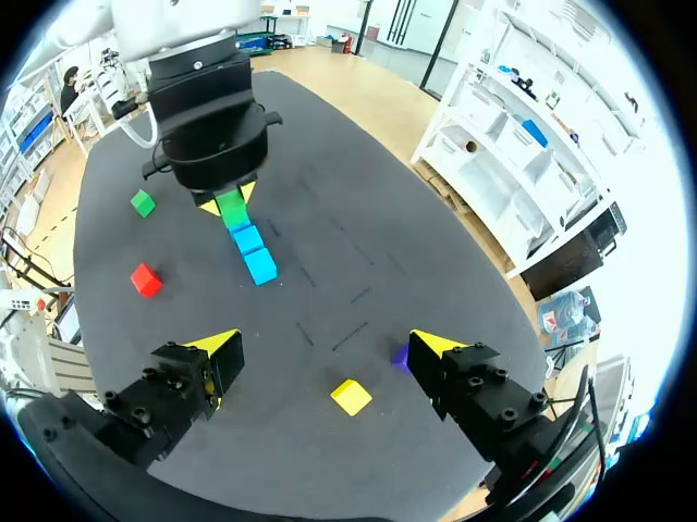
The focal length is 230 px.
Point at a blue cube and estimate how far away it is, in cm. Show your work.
Position in the image: (259, 261)
Edge pixels: (254, 251), (268, 281)
Apparent size = sqrt((268 - 254)^2 + (281 - 251)^2) = 33 px
Physical size: about 3.8 cm
Distance = focal length * physical size / apparent size = 230 * 3.8 / 33 = 26.5 cm
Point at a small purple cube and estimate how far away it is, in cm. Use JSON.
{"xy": [400, 359], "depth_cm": 24.7}
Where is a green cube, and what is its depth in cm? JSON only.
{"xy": [144, 203], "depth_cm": 26.8}
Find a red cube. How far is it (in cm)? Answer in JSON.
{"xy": [144, 277], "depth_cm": 21.6}
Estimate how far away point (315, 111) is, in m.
0.474
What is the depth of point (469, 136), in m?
1.221
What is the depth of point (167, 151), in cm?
10.0
